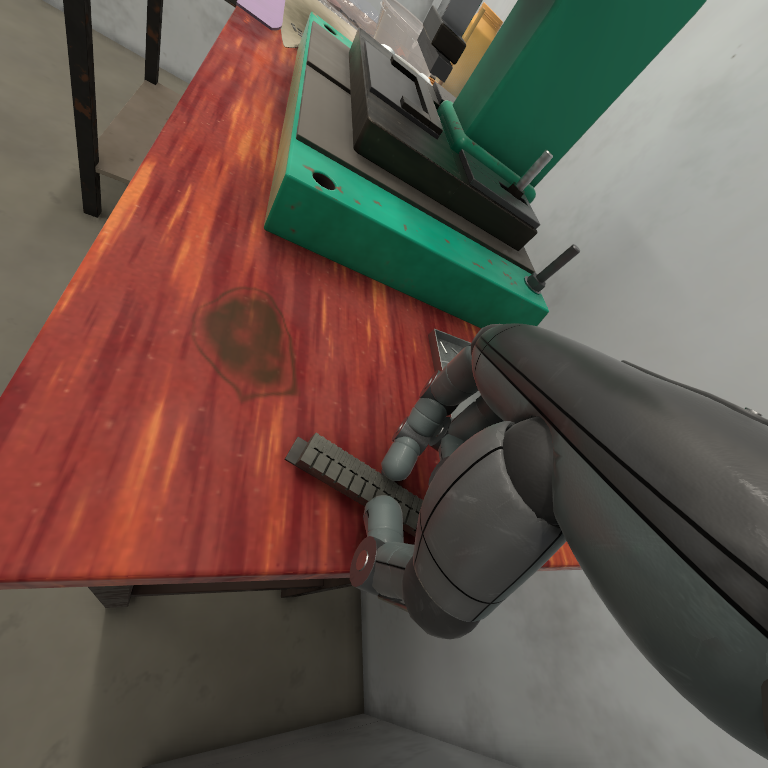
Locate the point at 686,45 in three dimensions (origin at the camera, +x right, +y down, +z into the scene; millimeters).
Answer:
(419, -468, 484)

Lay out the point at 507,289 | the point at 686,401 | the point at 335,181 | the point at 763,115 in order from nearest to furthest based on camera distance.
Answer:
the point at 686,401
the point at 335,181
the point at 507,289
the point at 763,115

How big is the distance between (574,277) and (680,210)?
14.2 cm

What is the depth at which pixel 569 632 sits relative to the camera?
1.440 ft

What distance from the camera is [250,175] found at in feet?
0.910

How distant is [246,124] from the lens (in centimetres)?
31.1

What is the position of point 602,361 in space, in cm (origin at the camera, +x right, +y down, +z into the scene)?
(5.5, -0.6, 8.7)

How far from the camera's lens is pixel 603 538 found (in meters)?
0.061

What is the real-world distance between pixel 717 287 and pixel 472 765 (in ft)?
2.206

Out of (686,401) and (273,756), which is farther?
(273,756)

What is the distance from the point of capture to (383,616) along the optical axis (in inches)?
30.14

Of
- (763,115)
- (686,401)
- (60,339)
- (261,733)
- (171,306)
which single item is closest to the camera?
(686,401)

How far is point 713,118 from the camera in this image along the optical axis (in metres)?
0.434

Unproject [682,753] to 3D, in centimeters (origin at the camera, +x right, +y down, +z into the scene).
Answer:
(28.2, 35.0, 33.1)

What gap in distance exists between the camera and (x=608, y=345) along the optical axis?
48.0cm

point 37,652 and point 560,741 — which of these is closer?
point 560,741

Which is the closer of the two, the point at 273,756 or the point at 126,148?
the point at 273,756

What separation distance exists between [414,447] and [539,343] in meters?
0.100

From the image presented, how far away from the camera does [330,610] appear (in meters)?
0.809

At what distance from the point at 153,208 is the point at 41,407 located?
0.452 feet

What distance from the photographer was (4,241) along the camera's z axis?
0.836 meters

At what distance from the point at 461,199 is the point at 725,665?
0.345m

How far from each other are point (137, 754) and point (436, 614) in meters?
0.810
